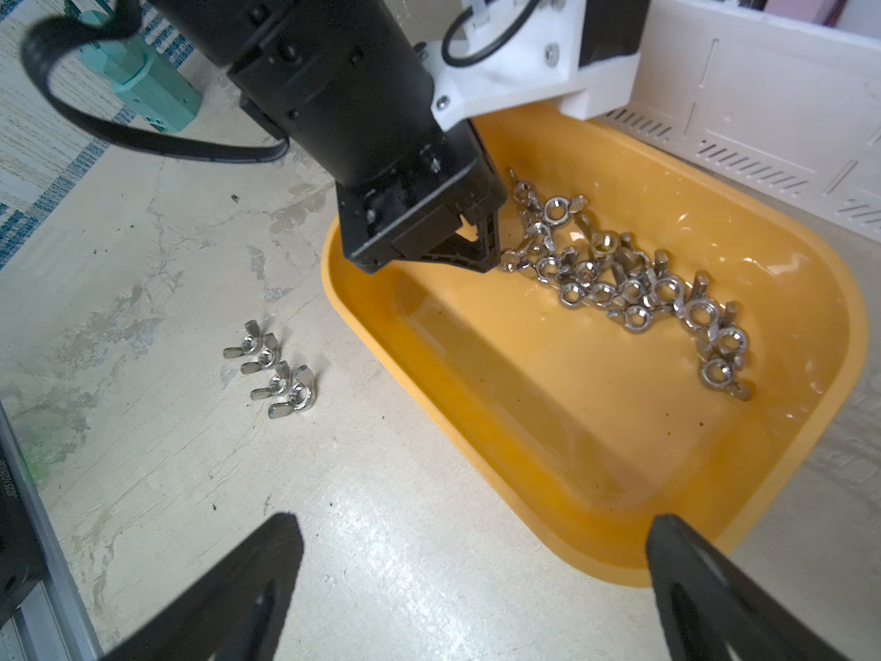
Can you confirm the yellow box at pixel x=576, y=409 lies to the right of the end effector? Yes.
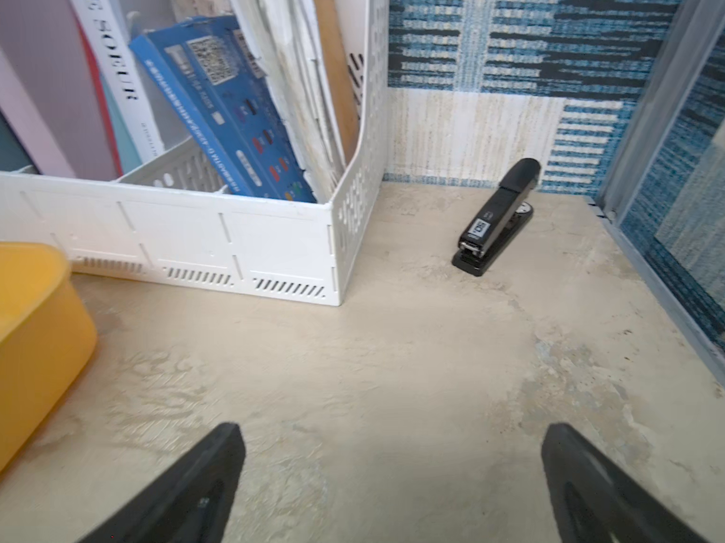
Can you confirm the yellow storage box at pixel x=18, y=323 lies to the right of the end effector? No.
